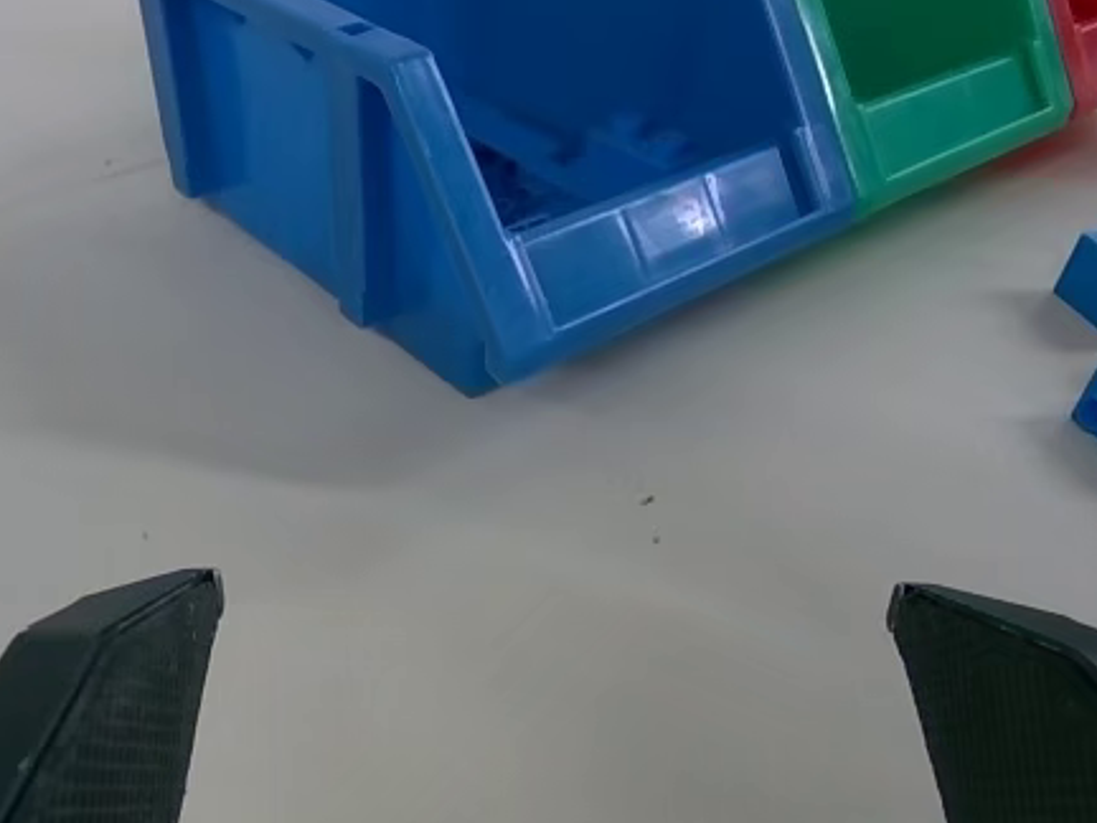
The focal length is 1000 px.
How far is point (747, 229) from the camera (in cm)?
24.2
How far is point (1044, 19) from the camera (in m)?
0.308
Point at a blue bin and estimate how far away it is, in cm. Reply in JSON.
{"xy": [521, 143], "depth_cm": 30.6}
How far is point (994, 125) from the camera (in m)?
0.300
